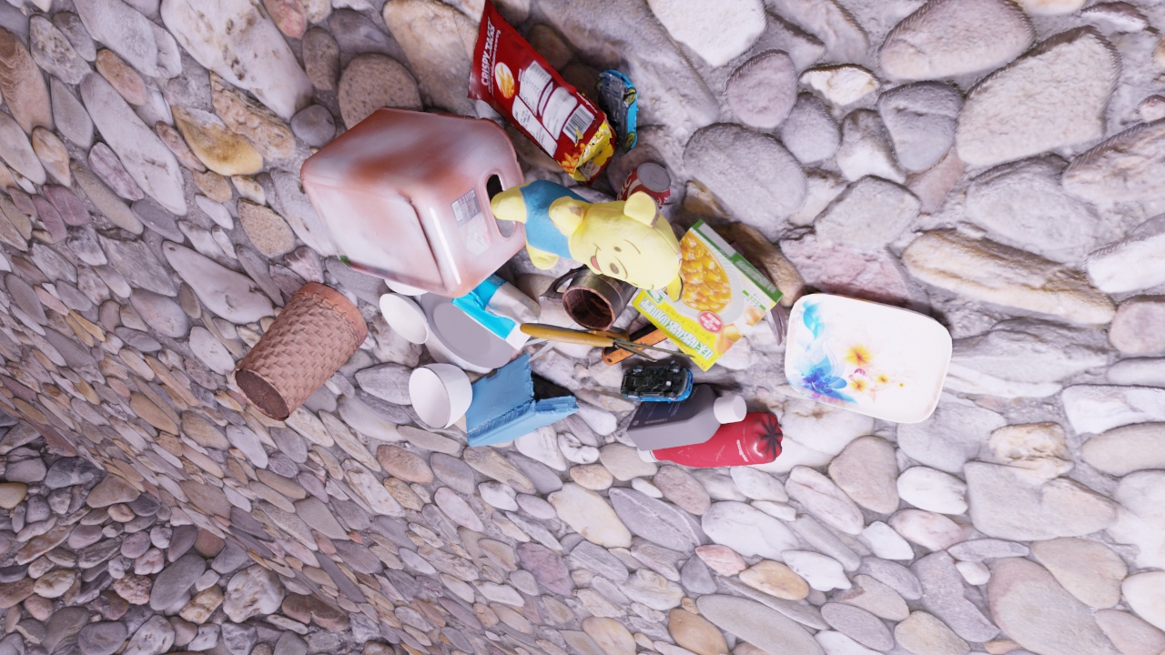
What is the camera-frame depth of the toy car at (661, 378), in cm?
120.6
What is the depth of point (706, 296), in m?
1.003
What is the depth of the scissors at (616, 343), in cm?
107.0
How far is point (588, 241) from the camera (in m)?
0.915
